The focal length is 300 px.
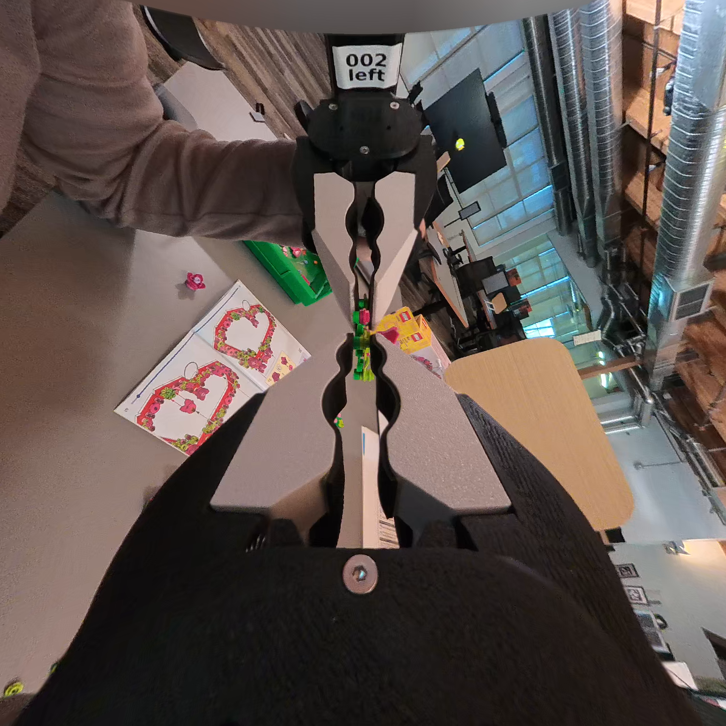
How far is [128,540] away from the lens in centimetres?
5.9

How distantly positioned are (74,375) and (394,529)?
0.53 m

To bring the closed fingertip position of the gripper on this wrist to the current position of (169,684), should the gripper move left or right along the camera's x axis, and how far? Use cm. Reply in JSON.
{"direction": "left", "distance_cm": 2.5}

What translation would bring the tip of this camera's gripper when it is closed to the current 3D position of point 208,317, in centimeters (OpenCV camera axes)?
(-19.3, -4.3, 22.8)

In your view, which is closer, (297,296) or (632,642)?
(632,642)

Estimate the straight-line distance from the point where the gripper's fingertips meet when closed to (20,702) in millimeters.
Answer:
300

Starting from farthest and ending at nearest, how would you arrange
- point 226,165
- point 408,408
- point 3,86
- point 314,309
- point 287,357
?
point 314,309
point 287,357
point 226,165
point 3,86
point 408,408

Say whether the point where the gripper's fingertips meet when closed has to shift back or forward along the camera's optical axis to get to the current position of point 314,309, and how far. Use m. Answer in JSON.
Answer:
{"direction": "forward", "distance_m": 0.444}

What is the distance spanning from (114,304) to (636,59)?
657.7 centimetres

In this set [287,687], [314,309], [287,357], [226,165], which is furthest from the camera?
[314,309]

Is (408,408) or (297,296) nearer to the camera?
(408,408)

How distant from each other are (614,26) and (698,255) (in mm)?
2700

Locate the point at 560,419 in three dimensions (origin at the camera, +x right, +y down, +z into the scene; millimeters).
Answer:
(357, 102, 551)

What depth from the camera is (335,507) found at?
0.45 metres

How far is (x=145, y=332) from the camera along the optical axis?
1.051ft

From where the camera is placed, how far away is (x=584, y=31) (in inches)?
139.61

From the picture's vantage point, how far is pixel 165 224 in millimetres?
302

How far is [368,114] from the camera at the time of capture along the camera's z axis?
7.70 inches

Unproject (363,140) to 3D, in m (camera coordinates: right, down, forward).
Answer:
(0.000, -0.139, 0.190)

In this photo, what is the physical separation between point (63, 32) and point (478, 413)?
33.3 centimetres

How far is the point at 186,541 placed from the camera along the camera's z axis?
0.06m

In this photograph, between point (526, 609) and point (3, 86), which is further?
point (3, 86)

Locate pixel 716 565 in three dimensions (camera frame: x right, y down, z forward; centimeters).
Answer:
(534.8, 306.7, 460.5)

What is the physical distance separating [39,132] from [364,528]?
1.890 ft

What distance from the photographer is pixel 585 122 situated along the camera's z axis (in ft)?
15.53

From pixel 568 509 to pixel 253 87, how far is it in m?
3.25

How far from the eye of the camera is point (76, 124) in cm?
23.3
